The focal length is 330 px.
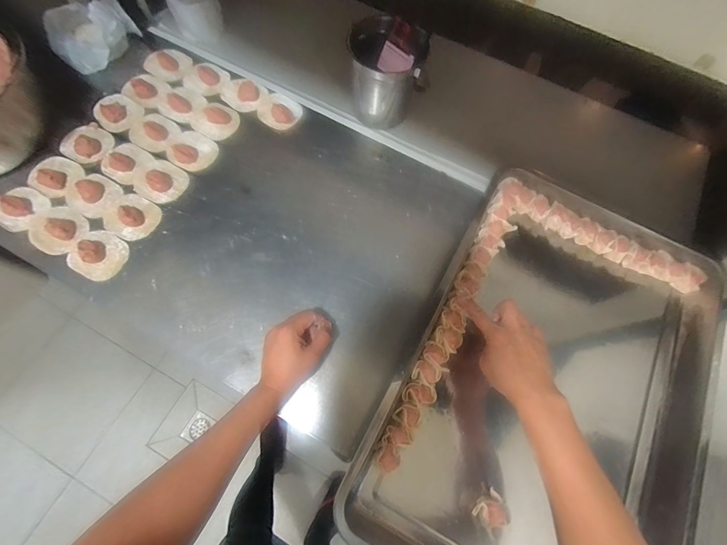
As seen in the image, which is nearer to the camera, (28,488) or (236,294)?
(236,294)

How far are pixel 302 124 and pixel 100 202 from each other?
36.2 cm

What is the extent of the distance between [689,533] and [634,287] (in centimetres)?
46.4

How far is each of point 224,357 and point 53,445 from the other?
125.4cm

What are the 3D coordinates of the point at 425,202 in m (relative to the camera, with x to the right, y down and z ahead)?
(0.108, -0.121, 0.578)

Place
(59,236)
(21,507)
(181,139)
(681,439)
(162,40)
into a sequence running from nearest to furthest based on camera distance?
(681,439) < (59,236) < (181,139) < (162,40) < (21,507)

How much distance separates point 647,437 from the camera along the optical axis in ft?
1.522

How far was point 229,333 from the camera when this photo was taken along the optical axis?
0.489m

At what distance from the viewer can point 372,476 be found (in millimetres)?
430

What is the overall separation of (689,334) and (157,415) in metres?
1.490

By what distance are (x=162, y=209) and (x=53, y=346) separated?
3.966 feet

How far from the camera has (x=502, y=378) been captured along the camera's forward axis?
0.388 meters

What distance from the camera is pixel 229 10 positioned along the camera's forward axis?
666mm

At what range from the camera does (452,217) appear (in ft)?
1.853

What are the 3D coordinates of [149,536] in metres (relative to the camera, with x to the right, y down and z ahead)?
(-0.187, 0.230, 0.290)

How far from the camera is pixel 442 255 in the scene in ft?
1.799

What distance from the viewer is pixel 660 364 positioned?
50.3 cm

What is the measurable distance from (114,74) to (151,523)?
0.748 metres

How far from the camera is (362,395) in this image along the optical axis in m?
0.471

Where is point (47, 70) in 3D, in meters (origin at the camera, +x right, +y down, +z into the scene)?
(-0.507, -0.323, 0.533)

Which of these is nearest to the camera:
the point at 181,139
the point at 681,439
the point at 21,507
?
the point at 681,439

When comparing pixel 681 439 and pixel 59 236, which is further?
pixel 59 236

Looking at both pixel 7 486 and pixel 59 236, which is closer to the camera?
pixel 59 236
